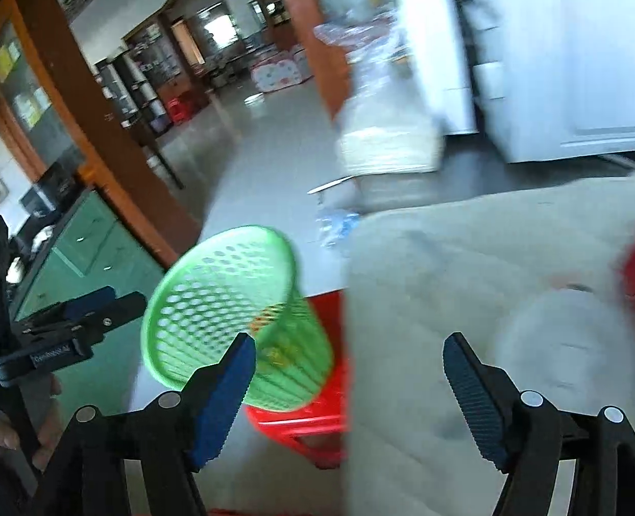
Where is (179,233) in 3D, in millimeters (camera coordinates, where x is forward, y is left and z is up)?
(1710, 806, 139)

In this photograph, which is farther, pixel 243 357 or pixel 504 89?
pixel 504 89

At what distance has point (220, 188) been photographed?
2259 millimetres

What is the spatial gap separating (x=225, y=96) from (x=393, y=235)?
5452 millimetres

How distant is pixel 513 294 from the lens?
193 mm

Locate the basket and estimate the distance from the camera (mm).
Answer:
[231, 312], 582 mm

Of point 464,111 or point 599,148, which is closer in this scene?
point 599,148

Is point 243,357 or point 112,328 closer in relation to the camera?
point 243,357

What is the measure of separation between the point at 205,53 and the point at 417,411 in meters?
6.319

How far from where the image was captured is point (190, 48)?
4.263 metres

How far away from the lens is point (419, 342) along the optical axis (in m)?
0.202

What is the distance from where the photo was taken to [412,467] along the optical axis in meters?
0.150

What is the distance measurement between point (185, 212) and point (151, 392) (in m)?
1.050

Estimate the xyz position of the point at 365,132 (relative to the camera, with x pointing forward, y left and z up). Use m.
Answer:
(0.322, -0.050, 0.137)

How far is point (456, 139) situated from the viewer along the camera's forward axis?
342 millimetres

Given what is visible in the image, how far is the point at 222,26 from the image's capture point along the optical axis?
4.344 m

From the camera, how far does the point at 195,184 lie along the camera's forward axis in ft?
8.162

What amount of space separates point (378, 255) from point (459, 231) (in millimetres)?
74
